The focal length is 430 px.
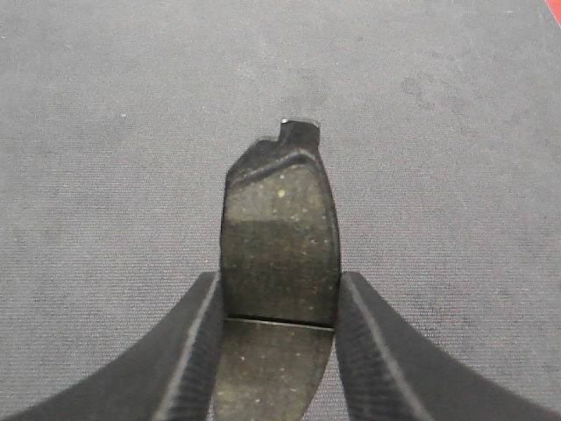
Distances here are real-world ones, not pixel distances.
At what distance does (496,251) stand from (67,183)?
35.0 centimetres

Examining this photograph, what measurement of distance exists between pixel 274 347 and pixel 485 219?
0.914ft

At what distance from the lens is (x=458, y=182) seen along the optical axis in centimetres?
37.5

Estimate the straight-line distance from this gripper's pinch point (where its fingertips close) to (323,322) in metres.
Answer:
0.021

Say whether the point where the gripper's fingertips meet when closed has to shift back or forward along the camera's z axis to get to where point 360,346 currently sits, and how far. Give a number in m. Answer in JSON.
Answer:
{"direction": "back", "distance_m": 0.026}

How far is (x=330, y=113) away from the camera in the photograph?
16.44 inches

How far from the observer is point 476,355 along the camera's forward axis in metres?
0.295

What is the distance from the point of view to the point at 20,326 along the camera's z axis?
291mm

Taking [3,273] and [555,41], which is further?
[555,41]

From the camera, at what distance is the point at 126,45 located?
0.457 metres

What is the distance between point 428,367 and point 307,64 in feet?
1.375

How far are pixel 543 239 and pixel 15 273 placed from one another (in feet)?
1.322

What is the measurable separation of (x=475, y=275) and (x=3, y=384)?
13.04 inches

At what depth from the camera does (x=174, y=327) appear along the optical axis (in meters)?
0.086

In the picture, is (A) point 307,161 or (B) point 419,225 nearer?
(A) point 307,161

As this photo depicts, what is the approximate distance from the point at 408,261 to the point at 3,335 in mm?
289

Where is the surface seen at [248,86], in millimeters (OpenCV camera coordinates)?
(-32, -110, 434)

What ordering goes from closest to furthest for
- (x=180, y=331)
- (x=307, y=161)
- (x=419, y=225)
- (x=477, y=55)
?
(x=180, y=331) < (x=307, y=161) < (x=419, y=225) < (x=477, y=55)

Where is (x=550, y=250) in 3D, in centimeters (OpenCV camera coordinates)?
(21.3, 4.3, 34.1)

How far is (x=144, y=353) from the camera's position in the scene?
3.04 inches

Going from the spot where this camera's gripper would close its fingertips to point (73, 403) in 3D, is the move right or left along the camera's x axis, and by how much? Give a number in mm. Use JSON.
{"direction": "left", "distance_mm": 29}

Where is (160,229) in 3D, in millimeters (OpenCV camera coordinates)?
(-93, 27, 338)

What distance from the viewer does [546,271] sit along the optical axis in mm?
332

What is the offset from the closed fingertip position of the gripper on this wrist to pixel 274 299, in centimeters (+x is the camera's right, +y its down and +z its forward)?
(-0.2, 0.2, 1.1)

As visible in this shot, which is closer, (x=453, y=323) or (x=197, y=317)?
(x=197, y=317)

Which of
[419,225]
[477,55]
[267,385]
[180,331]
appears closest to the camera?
[180,331]

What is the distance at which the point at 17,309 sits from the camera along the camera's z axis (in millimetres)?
297
